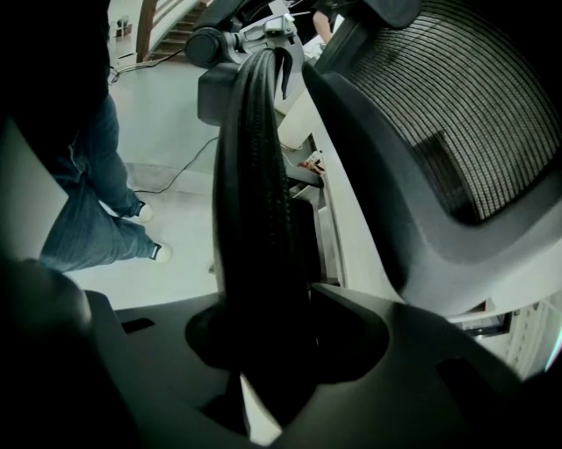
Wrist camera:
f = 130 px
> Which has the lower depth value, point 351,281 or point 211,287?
Point 351,281.
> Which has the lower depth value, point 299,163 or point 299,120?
Point 299,120.
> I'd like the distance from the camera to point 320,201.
~40.8 inches.
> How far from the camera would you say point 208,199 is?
~38.9 inches.
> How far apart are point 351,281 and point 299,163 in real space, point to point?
~46.5 inches.
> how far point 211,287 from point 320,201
~41.3 inches.
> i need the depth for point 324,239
~40.4 inches.
